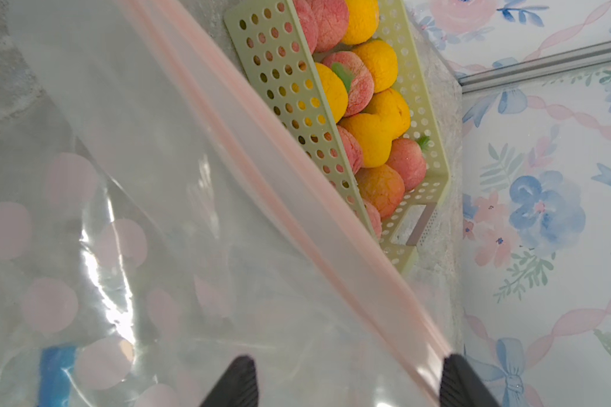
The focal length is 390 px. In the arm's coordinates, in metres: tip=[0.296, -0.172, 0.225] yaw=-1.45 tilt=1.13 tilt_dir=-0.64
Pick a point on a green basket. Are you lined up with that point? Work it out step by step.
Green basket: at (278, 63)
Spot straight below the gripper: (26, 306)
Gap right in the picture ~ 0.129 m
Gap up in the picture ~ 0.169 m
Picture right, in the arm's axes = (cos(yaw), sin(yaw)) = (cos(-1.45), sin(-1.45)) = (0.121, -0.993)
Picture up, in the arm's axes = (-sin(yaw), cos(yaw)) = (0.993, 0.121)
Move = gap right * picture right + gap up * picture up = 0.129 * (0.121, -0.993) + 0.169 * (0.993, 0.121) = (0.183, -0.108) m
Goal = tip + move = (0.296, -0.172) + (0.183, -0.108) = (0.479, -0.280) m
Length of the move = sqrt(0.183**2 + (-0.108)**2) = 0.212 m
Lined up (within 0.02 m)? 0.212 >= 0.02, so no
